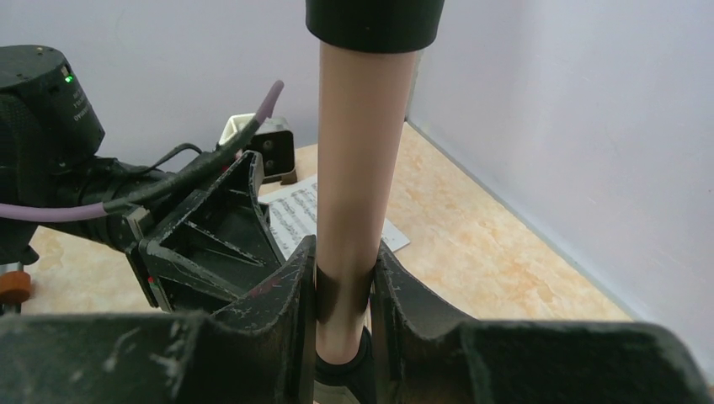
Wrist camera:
- farther from camera: the spot at pixel 284,135 or the pole at 357,168?
= spot at pixel 284,135
- In this picture, how far from the camera is the spot at pixel 352,350 in millimeters? Leave out the unit.
= 143
- is the spot at pixel 528,251 closer than 900 millimeters to the camera
Yes or no?
= Yes.
- Compute the norm of the vector from the spot at pixel 528,251 to the pole at 357,168. Give it in millimeters. Leave out the unit.
= 573
- What depth would a depth sensor at the camera report for the spot at pixel 644,313 in millimeters? Leave out the unit.
= 519
- The spot at pixel 350,62 and the spot at pixel 426,66: which one is nearer to the camera?
= spot at pixel 350,62
- Along the viewing direction, how far away is the spot at pixel 204,307 in millimeters? Leave out the unit.
= 203
